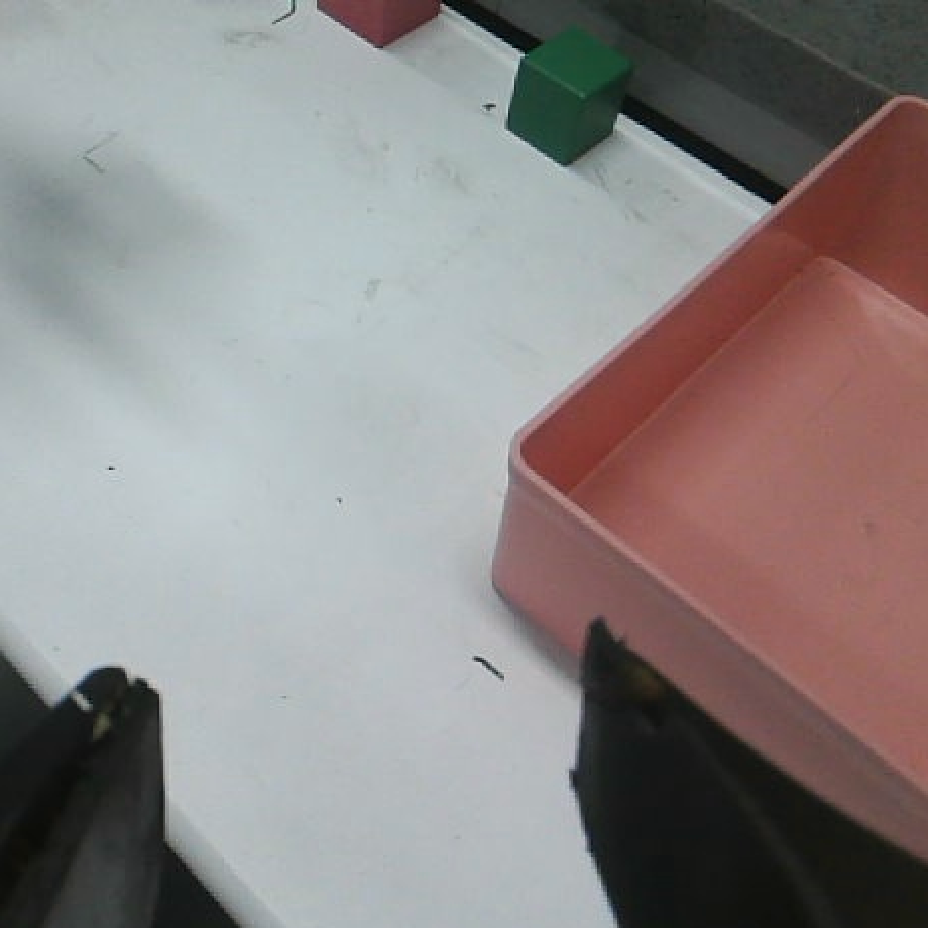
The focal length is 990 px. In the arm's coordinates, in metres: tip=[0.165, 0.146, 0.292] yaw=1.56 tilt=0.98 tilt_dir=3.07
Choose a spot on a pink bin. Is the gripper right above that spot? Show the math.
Pink bin: at (761, 489)
Spot straight below the gripper: below the image
Error right in the image ≈ 0.214 m
Error up in the image ≈ 0.219 m
Image right, in the arm's axes = (cos(yaw), sin(yaw)) = (cos(1.56), sin(1.56)) = (0.011, 1.000)
Image up, in the arm's axes = (-sin(yaw), cos(yaw)) = (-1.000, 0.011)
Move = error right × image right + error up × image up = 0.214 × (0.011, 1.000) + 0.219 × (-1.000, 0.011) = (-0.217, 0.216) m
New position = tip + move = (0.165, 0.146) + (-0.217, 0.216) = (-0.052, 0.362) m
Distance to move = √((-0.217)² + 0.216²) = 0.306 m
Lined up (within 0.02 m)? 0.306 ≥ 0.02, so no
